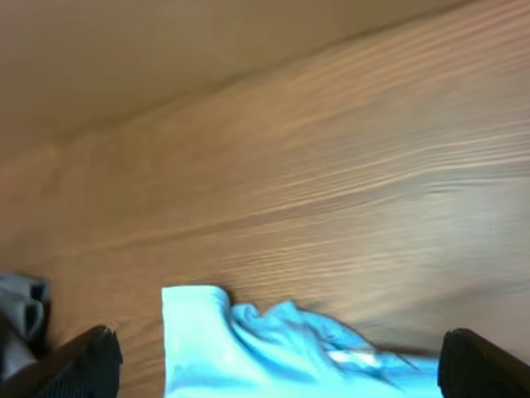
**Please estimate how far the blue fabric @ (272,372) lies ahead of the gripper tips along its pointing axis. (Unit: centimetres) Spell it out.**
Twenty-one centimetres

**How much should the hand move in the plane normal to the approach direction to point right at the blue fabric @ (272,372) (centimetres)? Spell it out.**
One centimetre left, then twenty-three centimetres down

